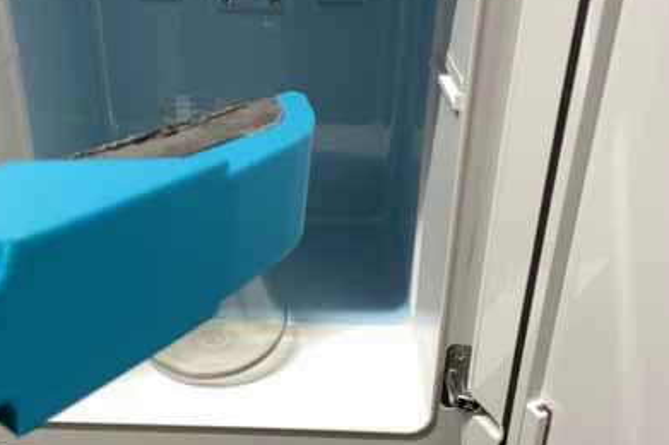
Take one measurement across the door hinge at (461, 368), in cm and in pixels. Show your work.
Real size ≈ 2.8 cm
Endpoints: (461, 346), (461, 409)
Size in the image = 409 - 346 = 63 px
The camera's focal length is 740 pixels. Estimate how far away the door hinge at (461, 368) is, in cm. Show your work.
Depth = focal length · real size / size in the image = 740 · 2.8 / 63 = 32.9 cm
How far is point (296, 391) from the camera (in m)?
0.38
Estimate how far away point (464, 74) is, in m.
0.29
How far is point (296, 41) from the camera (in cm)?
47.4
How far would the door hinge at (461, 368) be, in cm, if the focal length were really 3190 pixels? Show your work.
Depth = focal length · real size / size in the image = 3190 · 2.8 / 63 = 141.8 cm
